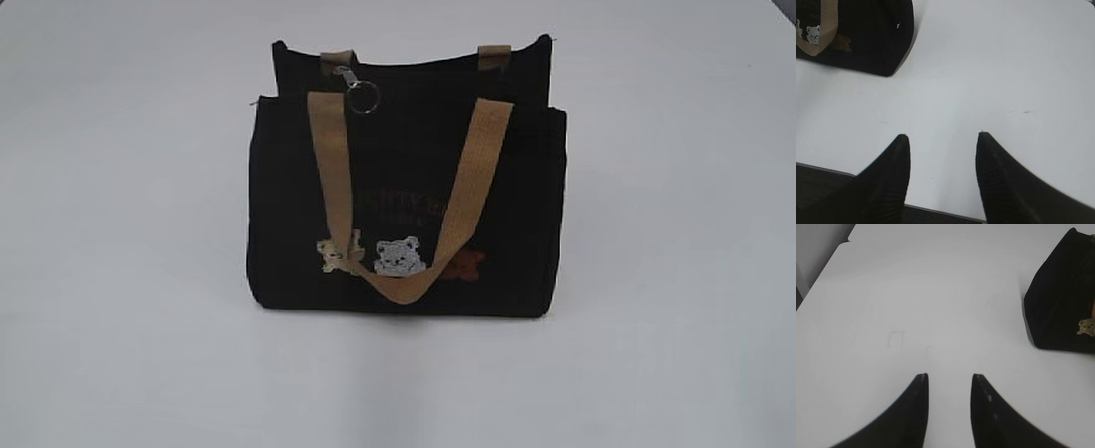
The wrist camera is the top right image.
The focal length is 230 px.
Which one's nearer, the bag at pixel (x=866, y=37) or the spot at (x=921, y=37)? the bag at pixel (x=866, y=37)
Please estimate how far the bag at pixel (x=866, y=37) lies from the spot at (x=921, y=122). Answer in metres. 0.163 m
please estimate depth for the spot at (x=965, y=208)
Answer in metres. 0.299 m
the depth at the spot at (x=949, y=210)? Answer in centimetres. 29.7 cm
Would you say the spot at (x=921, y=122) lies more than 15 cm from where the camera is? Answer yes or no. yes
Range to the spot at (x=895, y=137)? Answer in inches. 13.9 in
